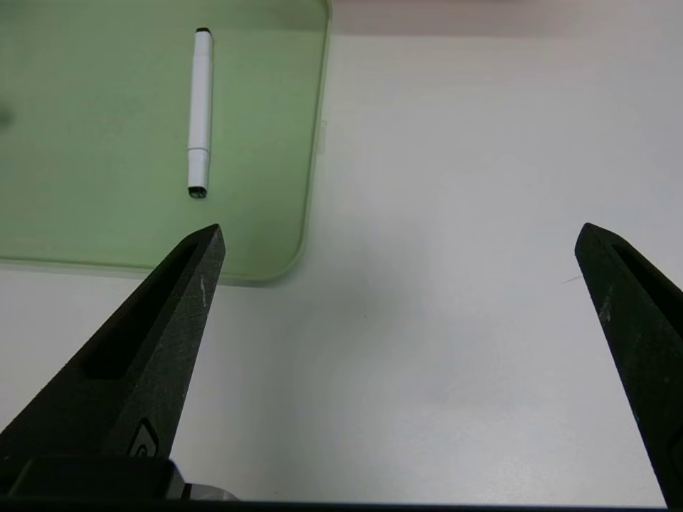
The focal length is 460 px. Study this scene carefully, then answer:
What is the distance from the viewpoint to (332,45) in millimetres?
400

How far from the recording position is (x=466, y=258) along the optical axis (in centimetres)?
34.1

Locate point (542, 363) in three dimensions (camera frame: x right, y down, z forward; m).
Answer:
(0.140, 0.075, 0.316)

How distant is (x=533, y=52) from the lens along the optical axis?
0.379 metres

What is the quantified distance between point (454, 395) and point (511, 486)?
2.66 inches

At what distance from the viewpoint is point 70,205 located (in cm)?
38.5

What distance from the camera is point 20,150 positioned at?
1.325ft

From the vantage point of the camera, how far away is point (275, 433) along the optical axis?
32.3cm

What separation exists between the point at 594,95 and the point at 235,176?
0.297 metres

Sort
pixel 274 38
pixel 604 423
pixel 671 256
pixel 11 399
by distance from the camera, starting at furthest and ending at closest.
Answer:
pixel 274 38 > pixel 11 399 > pixel 671 256 > pixel 604 423

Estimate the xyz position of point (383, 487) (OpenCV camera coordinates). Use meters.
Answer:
(0.028, 0.155, 0.307)

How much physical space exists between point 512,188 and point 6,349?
0.407 m

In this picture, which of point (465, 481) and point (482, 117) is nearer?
point (465, 481)

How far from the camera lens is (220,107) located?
39.4 centimetres

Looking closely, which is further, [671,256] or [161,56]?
[161,56]

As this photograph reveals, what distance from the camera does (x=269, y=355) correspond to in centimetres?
33.8

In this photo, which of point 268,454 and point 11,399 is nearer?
point 268,454

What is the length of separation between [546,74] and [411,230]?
0.578ft

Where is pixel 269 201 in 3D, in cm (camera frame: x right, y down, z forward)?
(-5.7, -4.3, 36.8)

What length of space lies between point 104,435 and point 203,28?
0.408 meters

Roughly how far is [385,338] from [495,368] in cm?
8.0

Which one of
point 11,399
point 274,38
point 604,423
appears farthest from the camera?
point 274,38

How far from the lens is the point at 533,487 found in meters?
0.296
